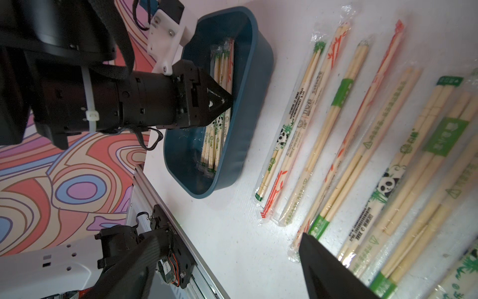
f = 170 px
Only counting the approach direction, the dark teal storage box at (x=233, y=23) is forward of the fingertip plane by 21.9 centimetres.
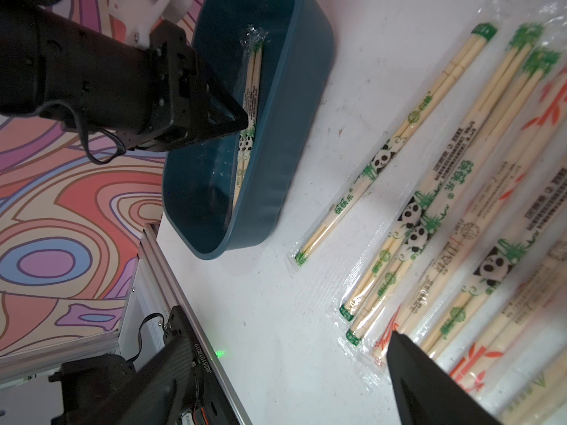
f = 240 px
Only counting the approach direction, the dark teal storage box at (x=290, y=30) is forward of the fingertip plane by 14.9 centimetres.
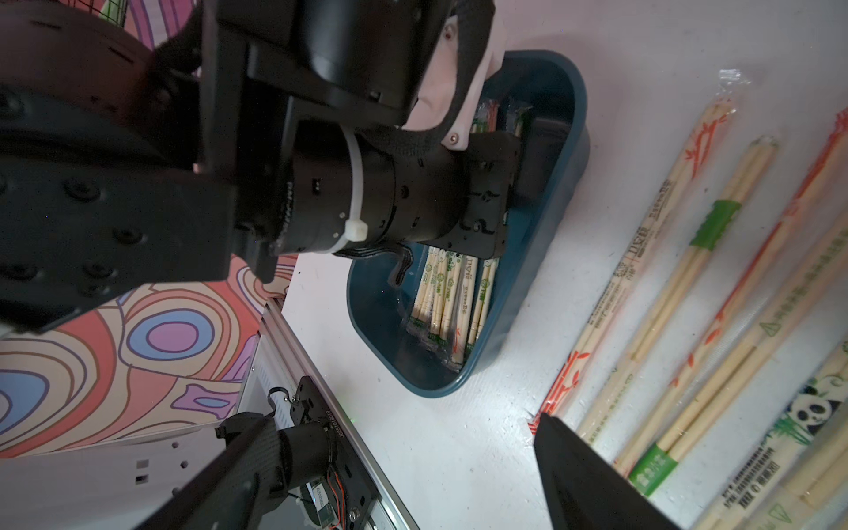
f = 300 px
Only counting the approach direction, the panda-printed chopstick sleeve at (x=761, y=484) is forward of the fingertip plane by 2.6 centimetres.
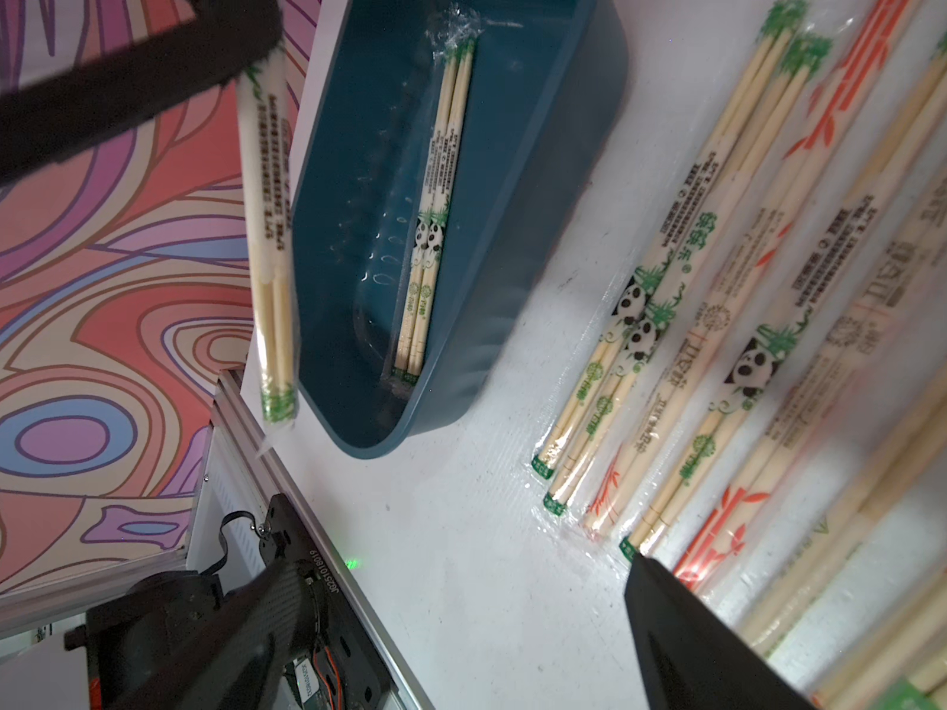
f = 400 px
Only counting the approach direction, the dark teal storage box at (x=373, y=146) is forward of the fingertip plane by 24.7 centimetres.
